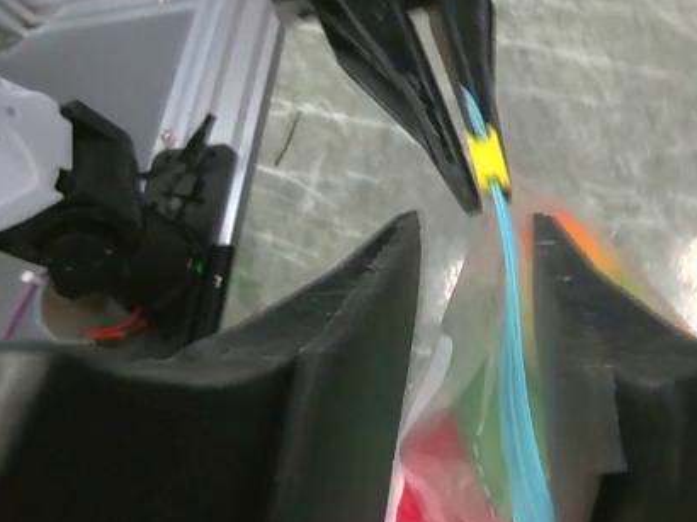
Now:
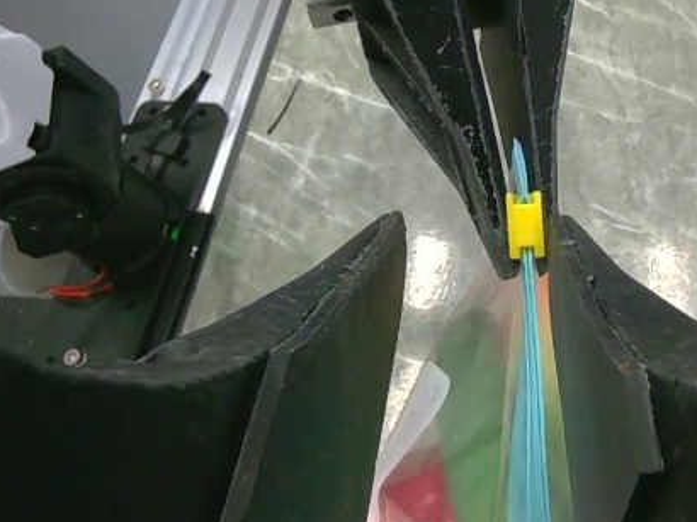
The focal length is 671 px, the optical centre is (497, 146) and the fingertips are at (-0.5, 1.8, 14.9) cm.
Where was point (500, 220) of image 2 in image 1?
[454, 155]
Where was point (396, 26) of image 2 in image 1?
[340, 3]
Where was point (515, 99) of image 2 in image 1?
[451, 50]
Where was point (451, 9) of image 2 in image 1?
out of view
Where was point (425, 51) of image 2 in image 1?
[368, 20]
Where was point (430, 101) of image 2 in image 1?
[382, 65]
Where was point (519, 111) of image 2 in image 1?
[455, 59]
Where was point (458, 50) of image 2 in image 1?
[393, 12]
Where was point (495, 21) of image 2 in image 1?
out of view
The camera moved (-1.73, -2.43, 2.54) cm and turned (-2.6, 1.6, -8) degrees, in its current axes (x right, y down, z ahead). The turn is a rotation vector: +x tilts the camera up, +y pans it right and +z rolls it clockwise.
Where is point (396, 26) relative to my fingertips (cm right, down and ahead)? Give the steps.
Same point in image 1: (340, 3)
Lens distortion: small
Without the rotation = (340, 3) rotated by (2.6, -1.6, 8) degrees = (342, -52)
Disparity in y = -52 - 26 = -78 px
Pixels from centre = -52 - 146 = -198 px
Depth = (focal length * move down - pixels from centre * move ahead) / disparity = (671 * (-2.43) - (-198) * 2.54) / (-78) = (-1630.53 - (-502.92)) / (-78) = -1127.61 / (-78) = 14.5 cm
Right of the camera = (x - centre x) * depth / focal length = (396 - 497) * 14.5 / 671 = -2.2 cm
Down from the camera = (y - centre y) * depth / focal length = (26 - 146) * 14.5 / 671 = -2.6 cm
From the fingertips = (right, down, depth) - fingertips = (-2.2, -2.6, 14.5) - (-0.5, 1.8, 14.9) = (-1.7, -4.4, -0.4) cm
Between the fingers? no
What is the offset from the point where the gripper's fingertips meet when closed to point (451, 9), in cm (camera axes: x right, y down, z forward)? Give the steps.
Same point in image 1: out of view, so can't triangulate
Estimated depth ≈ 14.6 cm
Right of the camera = (x - centre x) * depth / focal length = (451 - 497) * 14.6 / 671 = -1.0 cm
Down from the camera = (y - centre y) * depth / focal length = (9 - 146) * 14.6 / 671 = -3.0 cm
From the fingertips = (right, down, depth) - fingertips = (-1.0, -3.0, 14.6) - (-0.5, 1.8, 14.9) = (-0.5, -4.8, -0.3) cm
Between the fingers? no
